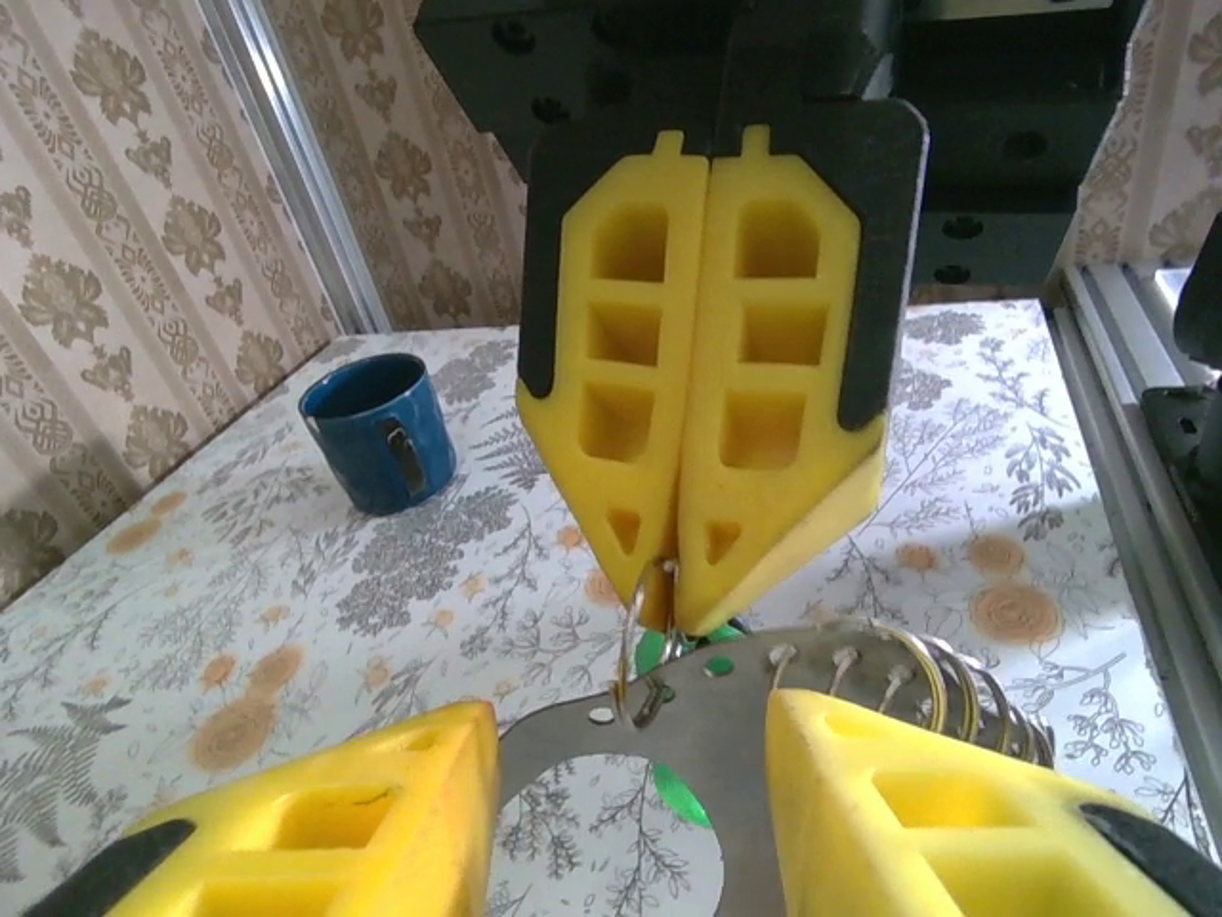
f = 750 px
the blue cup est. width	8.3 cm
